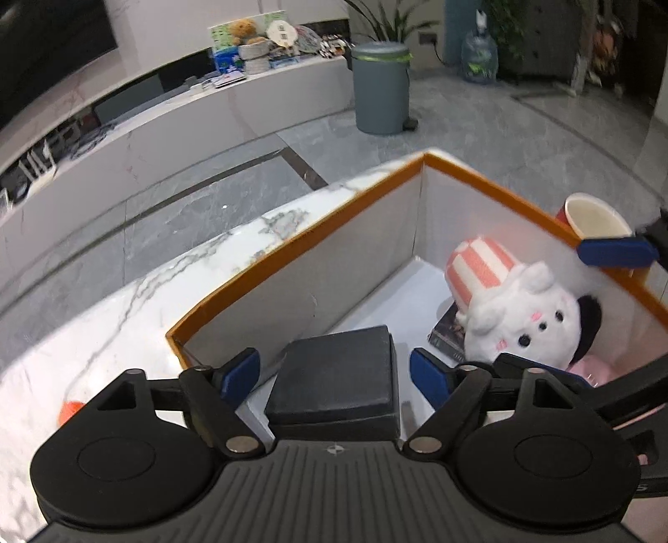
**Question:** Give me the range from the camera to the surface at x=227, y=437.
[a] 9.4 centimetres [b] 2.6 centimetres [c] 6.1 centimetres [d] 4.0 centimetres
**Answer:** c

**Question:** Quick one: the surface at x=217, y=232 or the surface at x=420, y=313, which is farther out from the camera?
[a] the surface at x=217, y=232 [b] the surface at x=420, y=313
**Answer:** a

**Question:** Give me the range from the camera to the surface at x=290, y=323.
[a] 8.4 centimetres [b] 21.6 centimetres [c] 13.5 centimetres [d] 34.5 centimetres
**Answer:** b

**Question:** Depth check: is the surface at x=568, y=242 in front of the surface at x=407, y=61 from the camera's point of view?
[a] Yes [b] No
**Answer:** a

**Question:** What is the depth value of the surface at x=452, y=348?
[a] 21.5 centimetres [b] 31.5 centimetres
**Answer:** a

